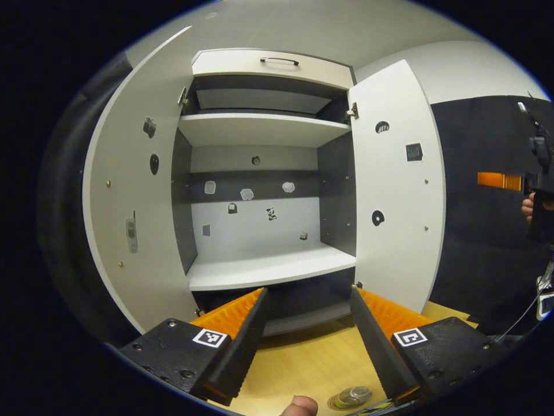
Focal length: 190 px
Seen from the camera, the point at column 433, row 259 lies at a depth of 8.8 inches.
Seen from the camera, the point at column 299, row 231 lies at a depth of 28.0 inches.
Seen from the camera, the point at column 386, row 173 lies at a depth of 13.2 inches.
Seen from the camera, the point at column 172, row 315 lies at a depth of 8.8 inches.
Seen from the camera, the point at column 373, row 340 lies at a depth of 2.5 inches.
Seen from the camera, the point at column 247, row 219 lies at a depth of 25.8 inches.
